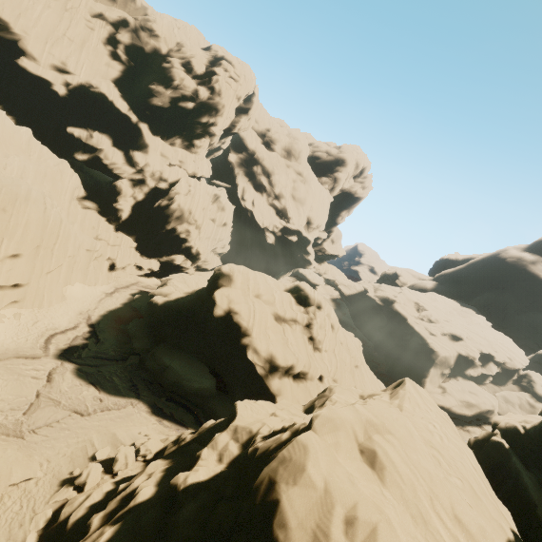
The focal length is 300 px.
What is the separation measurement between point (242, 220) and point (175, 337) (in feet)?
128

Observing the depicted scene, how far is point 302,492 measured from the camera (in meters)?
8.21

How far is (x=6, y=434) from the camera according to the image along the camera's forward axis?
16977mm

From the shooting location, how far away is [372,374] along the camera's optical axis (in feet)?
120

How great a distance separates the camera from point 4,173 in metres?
28.4

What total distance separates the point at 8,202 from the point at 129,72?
3223 centimetres

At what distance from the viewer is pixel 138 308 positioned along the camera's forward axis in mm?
35268

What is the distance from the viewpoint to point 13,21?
37.2 meters

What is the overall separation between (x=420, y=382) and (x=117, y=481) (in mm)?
42949

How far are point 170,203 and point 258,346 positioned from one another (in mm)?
29112

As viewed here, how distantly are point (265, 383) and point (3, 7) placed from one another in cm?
5204

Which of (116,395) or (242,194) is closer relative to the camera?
(116,395)

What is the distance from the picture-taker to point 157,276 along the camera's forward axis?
1999 inches

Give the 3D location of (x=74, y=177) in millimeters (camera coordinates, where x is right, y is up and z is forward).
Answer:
(-25240, 12082, 40164)

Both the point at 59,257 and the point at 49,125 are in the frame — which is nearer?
the point at 59,257

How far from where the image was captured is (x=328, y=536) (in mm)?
7335

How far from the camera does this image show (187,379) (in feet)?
82.6

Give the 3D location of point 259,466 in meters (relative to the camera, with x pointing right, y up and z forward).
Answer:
(-0.39, -6.45, 9.99)

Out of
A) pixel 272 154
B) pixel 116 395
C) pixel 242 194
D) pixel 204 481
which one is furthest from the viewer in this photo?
pixel 272 154

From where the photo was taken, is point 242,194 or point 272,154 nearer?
point 242,194

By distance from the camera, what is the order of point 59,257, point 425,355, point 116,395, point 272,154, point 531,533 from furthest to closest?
point 272,154 > point 425,355 > point 59,257 > point 116,395 > point 531,533

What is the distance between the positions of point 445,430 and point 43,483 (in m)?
19.4

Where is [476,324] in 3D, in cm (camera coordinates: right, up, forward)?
(4121, -1070, 5946)
